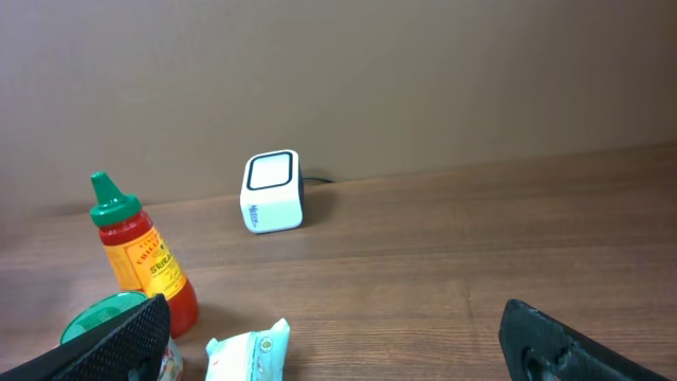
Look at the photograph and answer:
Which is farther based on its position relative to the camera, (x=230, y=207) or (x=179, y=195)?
(x=179, y=195)

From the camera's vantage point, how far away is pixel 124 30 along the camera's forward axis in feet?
1.854

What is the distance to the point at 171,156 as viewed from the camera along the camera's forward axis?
66.3 cm

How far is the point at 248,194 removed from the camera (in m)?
0.514

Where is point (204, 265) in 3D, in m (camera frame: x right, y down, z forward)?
(-0.181, 0.105, 0.474)

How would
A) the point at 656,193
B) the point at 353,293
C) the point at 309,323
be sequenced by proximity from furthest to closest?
the point at 656,193 > the point at 353,293 > the point at 309,323

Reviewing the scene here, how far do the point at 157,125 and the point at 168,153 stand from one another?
0.189 feet

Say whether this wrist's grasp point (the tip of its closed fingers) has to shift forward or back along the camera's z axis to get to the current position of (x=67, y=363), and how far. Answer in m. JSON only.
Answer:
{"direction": "back", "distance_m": 0.034}

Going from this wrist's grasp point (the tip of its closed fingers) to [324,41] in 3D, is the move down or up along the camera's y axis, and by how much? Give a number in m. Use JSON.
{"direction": "up", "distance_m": 0.268}

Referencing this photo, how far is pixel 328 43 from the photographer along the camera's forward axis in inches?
21.33

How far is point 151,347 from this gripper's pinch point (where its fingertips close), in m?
0.047

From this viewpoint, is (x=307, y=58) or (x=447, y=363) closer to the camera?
(x=447, y=363)

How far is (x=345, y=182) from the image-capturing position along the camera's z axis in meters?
0.637

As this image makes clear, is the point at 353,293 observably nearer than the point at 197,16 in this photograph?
Yes

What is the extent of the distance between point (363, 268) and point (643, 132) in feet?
1.719

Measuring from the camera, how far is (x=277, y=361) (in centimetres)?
28.2

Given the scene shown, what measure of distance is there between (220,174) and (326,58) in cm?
30.1

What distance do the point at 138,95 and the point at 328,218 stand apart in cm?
41.5

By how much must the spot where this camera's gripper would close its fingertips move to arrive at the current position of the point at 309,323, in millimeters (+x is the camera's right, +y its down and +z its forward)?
(-26, 99, 249)

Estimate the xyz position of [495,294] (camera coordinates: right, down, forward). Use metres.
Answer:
(0.157, 0.103, 0.333)

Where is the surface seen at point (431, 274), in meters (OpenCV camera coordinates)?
(0.105, 0.093, 0.376)

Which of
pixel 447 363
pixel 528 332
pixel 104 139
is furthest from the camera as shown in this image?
pixel 104 139

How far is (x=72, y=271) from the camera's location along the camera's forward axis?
0.524 m

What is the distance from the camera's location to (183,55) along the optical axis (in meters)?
0.574

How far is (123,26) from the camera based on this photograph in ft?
1.846

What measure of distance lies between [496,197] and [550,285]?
18.6 centimetres

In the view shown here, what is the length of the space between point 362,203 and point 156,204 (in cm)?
45.1
